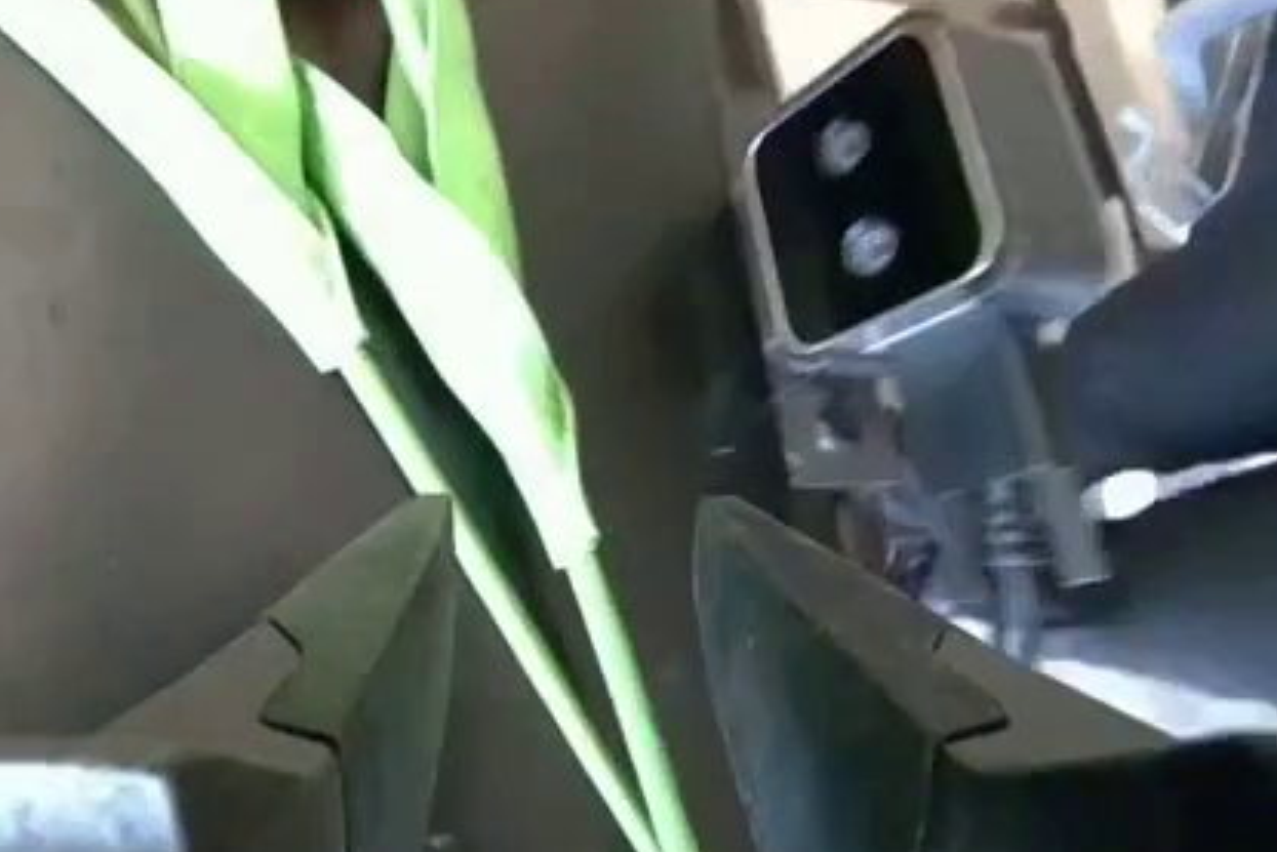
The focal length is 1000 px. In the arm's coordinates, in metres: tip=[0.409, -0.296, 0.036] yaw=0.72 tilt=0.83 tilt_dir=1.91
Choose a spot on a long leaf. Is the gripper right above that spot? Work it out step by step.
Long leaf: at (275, 244)
Going straight down, the gripper lands at: (484, 598)
Error right in the image ≈ -0.033 m
Error up in the image ≈ 0.044 m
Image right, in the arm's axes = (cos(yaw), sin(yaw)) = (cos(0.72), sin(0.72)) = (0.752, 0.659)
Image up, in the arm's axes = (-sin(yaw), cos(yaw)) = (-0.659, 0.752)
Move = error right × image right + error up × image up = -0.033 × (0.752, 0.659) + 0.044 × (-0.659, 0.752) = (-0.054, 0.011) m
Goal = tip + move = (0.409, -0.296) + (-0.054, 0.011) = (0.355, -0.285) m
Length of the move = √((-0.054)² + 0.011²) = 0.055 m
Lined up (within 0.02 m)? 0.055 ≥ 0.02, so no
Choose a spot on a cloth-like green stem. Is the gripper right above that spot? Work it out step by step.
Cloth-like green stem: at (370, 386)
Going straight down, the gripper lands at: (484, 598)
Error right in the image ≈ -0.018 m
Error up in the image ≈ 0.028 m
Image right, in the arm's axes = (cos(yaw), sin(yaw)) = (cos(0.72), sin(0.72)) = (0.752, 0.659)
Image up, in the arm's axes = (-sin(yaw), cos(yaw)) = (-0.659, 0.752)
Move = error right × image right + error up × image up = -0.018 × (0.752, 0.659) + 0.028 × (-0.659, 0.752) = (-0.032, 0.009) m
Goal = tip + move = (0.409, -0.296) + (-0.032, 0.009) = (0.377, -0.287) m
Length of the move = √((-0.032)² + 0.009²) = 0.033 m
Lined up (within 0.02 m)? 0.033 ≥ 0.02, so no
